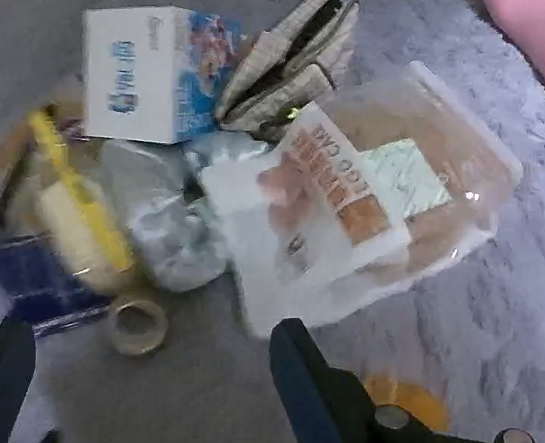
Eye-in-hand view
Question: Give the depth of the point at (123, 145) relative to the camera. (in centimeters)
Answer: I'd say 26.3 cm.

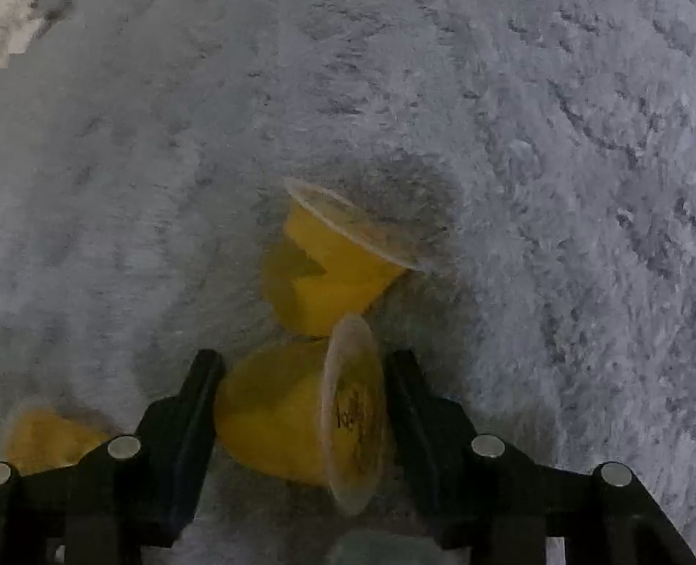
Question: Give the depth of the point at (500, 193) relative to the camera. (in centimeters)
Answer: I'd say 12.4 cm.

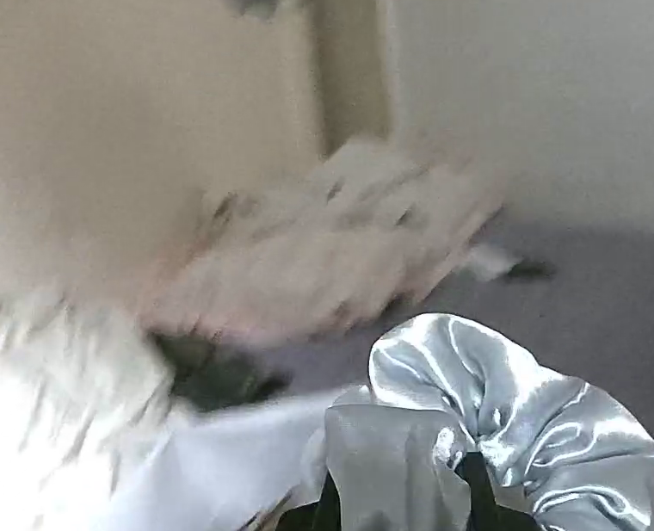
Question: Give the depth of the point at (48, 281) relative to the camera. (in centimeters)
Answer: I'd say 63.6 cm.

